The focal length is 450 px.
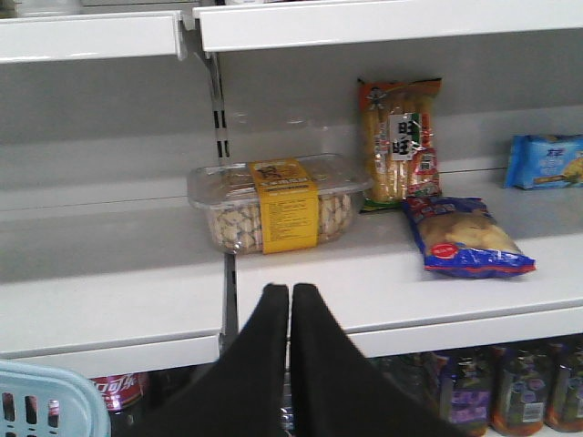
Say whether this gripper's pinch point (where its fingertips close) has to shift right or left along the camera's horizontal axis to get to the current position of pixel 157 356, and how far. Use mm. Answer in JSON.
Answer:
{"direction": "left", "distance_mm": 131}

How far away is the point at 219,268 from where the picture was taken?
56.4 cm

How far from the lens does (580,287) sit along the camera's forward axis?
18.87 inches

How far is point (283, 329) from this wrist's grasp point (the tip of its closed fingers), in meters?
0.03

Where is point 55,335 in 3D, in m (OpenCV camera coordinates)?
(-0.238, 0.132, 0.457)

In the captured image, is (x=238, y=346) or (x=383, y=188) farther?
(x=383, y=188)

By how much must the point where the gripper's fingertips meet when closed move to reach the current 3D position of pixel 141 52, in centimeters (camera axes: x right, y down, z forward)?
(-10.9, -14.2, 21.0)

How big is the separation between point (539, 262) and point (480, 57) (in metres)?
0.35

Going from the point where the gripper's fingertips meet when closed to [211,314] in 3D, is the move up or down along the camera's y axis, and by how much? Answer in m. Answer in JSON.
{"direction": "down", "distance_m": 0.086}

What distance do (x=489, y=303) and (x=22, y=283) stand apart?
0.54 m

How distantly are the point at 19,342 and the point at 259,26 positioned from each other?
383 mm

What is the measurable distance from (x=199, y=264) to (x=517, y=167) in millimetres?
526

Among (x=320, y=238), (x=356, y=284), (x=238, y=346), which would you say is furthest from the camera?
(x=320, y=238)

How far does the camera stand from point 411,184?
684mm

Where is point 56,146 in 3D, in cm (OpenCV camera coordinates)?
(-36.3, -9.1, 70.1)

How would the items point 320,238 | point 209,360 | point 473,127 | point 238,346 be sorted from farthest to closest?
point 473,127 → point 320,238 → point 209,360 → point 238,346

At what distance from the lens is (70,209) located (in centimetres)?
73.7

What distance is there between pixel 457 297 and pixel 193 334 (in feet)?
0.91

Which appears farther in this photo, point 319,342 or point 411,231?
point 411,231

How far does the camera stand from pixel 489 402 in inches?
24.45

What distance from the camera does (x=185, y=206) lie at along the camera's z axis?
75.4 centimetres

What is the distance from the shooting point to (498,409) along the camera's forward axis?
0.63 metres

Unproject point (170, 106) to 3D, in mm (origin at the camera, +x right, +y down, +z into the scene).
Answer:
(-186, -151, 696)

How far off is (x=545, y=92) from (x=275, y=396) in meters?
0.83

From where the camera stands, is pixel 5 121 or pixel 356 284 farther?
pixel 5 121

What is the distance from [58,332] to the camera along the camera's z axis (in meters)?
0.46

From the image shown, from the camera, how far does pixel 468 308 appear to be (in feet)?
1.50
